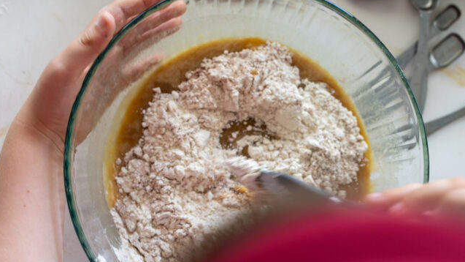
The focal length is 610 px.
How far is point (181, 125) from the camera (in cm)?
40.3
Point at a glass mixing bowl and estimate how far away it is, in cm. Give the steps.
Position in the image: (220, 23)
Edge pixels: (64, 155), (384, 47)
Apparent span = √((384 − 64)² + (155 − 47)²) = 338 px
Actual span ≈ 23.5 cm
Depth = focal length × actual span ÷ apparent span = 610 × 23.5 ÷ 338 = 42.4 cm
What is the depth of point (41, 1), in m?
0.48
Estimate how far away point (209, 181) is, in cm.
39.8
